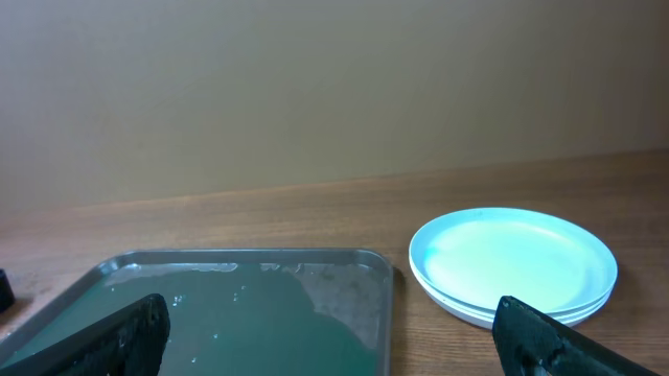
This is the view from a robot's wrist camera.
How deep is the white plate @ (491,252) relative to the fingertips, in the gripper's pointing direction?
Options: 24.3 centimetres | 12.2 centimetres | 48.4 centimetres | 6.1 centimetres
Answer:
24.3 centimetres
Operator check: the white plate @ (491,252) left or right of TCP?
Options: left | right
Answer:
right
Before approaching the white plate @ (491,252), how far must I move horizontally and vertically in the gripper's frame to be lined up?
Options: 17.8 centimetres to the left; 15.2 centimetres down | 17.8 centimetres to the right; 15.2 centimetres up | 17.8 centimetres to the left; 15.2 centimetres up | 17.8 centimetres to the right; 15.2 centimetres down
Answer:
17.8 centimetres to the right; 15.2 centimetres down
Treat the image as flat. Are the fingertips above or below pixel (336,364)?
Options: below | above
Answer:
above
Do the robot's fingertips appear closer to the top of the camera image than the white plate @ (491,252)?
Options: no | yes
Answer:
no
